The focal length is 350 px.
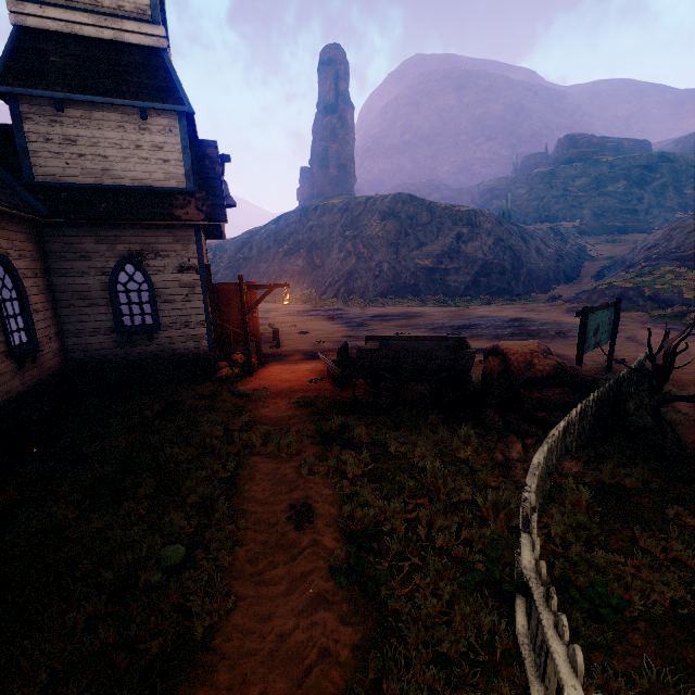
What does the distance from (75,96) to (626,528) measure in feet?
47.2

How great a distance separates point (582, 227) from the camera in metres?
52.1

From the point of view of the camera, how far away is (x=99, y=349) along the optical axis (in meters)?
10.3

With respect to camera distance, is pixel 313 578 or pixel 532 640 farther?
pixel 313 578

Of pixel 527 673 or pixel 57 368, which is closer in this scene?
pixel 527 673

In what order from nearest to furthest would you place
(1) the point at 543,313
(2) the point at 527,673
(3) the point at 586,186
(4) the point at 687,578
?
(2) the point at 527,673
(4) the point at 687,578
(1) the point at 543,313
(3) the point at 586,186

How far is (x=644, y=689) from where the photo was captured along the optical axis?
287 cm

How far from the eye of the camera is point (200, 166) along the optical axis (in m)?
11.0

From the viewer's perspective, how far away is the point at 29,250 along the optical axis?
875 centimetres

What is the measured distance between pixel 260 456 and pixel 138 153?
9.06m

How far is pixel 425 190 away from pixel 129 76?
77213 mm

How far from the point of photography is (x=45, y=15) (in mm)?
8680

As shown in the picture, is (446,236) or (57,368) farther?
(446,236)

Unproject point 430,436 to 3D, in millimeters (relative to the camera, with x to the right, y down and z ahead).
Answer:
(1715, 1828, 7176)

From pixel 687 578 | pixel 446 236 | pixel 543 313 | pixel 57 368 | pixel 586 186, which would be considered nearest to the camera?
pixel 687 578

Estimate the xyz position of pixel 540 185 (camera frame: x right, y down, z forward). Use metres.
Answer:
(34.06, -28.69, 61.41)

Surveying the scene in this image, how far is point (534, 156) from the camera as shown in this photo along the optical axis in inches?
2805

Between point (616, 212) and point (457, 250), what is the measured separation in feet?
112

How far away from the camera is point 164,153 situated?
32.4ft

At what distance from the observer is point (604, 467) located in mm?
5988

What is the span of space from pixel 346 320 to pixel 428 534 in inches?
766

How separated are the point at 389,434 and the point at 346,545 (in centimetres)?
297

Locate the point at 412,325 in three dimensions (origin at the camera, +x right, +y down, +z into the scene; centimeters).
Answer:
(393, -135, 2112)
